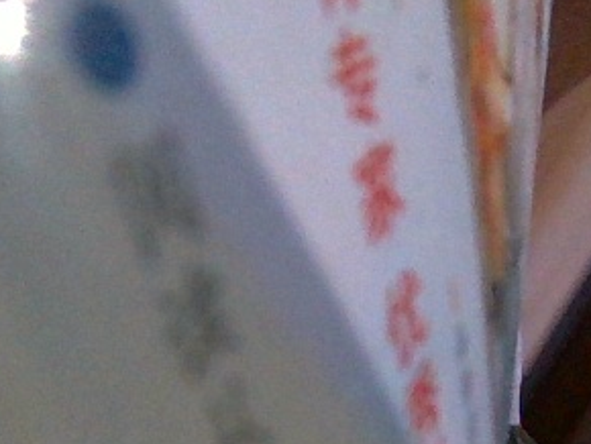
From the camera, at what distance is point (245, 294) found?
66mm

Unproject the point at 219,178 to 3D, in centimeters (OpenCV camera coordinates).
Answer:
(-0.6, -0.3, 6.5)

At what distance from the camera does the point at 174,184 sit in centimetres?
6.4

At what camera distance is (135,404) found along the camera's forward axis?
6.2 cm

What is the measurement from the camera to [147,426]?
62mm

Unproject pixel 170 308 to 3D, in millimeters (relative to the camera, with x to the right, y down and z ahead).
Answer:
(-9, 7, 64)

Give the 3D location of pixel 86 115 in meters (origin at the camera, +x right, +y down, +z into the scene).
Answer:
(-0.015, -0.008, 0.062)

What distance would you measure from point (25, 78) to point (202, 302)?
0.067 feet

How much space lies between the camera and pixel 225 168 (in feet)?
0.215

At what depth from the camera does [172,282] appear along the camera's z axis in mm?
64

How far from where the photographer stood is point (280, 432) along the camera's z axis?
0.067 meters

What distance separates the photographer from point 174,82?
0.209 ft

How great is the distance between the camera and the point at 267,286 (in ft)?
0.220
